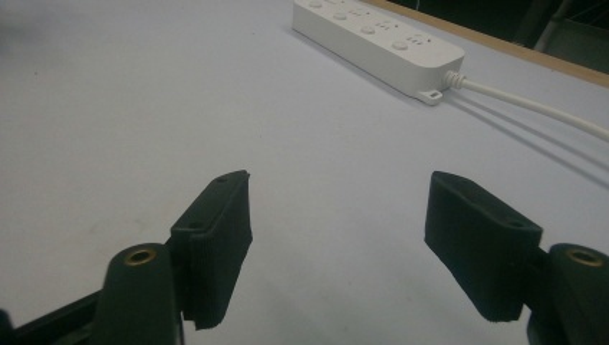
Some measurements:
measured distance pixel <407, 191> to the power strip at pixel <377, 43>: 6 in
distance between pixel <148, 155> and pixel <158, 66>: 5 in
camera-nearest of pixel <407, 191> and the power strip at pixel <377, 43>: pixel <407, 191>
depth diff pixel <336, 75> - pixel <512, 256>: 10 in
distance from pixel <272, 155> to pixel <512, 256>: 7 in
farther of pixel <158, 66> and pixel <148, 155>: pixel <158, 66>
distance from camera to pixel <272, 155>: 9 in
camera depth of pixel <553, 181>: 9 in
